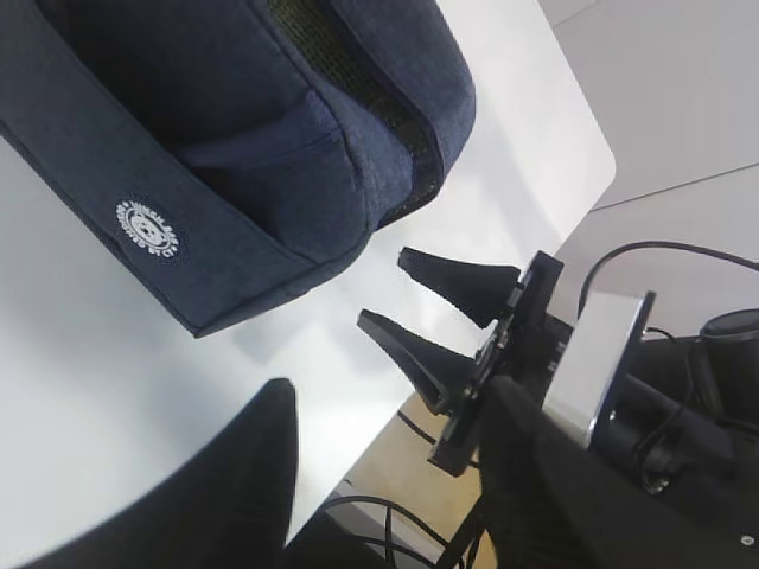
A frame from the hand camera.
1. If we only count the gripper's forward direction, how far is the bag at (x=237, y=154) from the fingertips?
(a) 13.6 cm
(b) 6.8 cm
(a) 13.6 cm
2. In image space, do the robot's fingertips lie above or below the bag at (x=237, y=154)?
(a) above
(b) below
(b) below
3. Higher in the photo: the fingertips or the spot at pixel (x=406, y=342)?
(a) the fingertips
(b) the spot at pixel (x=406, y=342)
(b) the spot at pixel (x=406, y=342)
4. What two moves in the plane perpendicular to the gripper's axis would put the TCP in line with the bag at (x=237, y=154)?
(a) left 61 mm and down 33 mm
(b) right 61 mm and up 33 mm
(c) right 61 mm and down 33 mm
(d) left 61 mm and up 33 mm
(d) left 61 mm and up 33 mm
